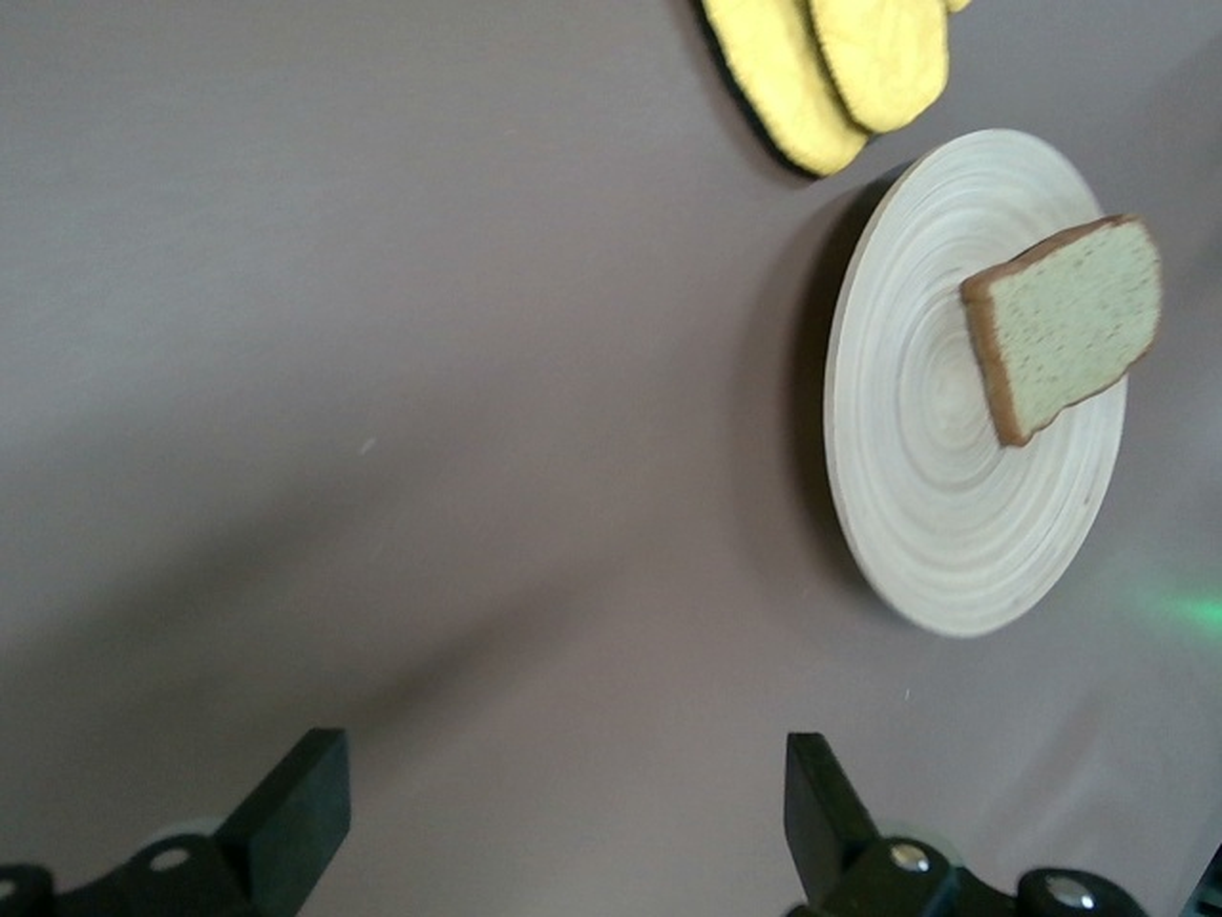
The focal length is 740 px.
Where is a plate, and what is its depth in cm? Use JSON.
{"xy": [965, 524], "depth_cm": 46.1}
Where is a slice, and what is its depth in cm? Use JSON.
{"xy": [760, 37], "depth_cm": 34.3}
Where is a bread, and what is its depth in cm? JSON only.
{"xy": [1062, 316], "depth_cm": 45.1}
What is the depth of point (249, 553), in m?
0.265
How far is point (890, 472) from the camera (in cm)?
41.4
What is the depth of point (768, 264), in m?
0.383
